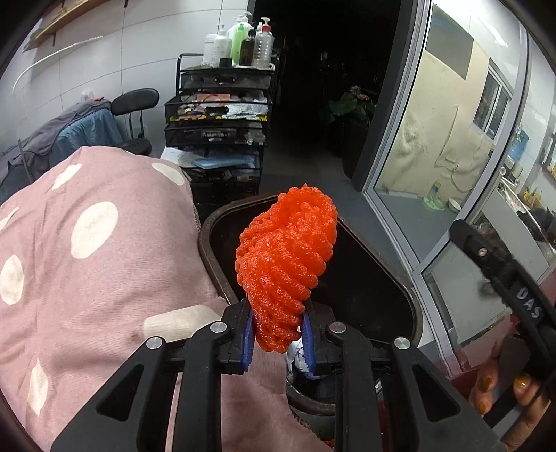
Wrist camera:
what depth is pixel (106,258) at 5.6 in
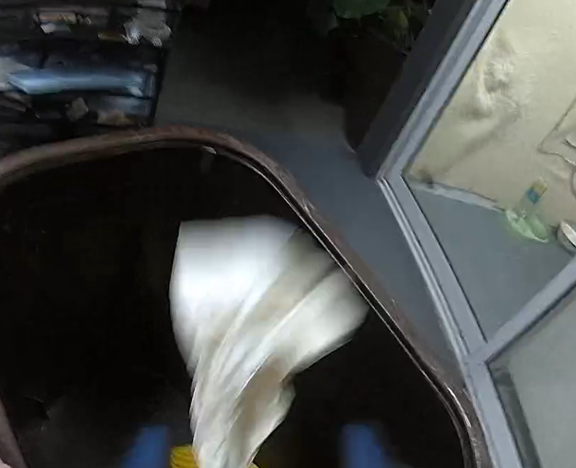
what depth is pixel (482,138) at 61.6 in
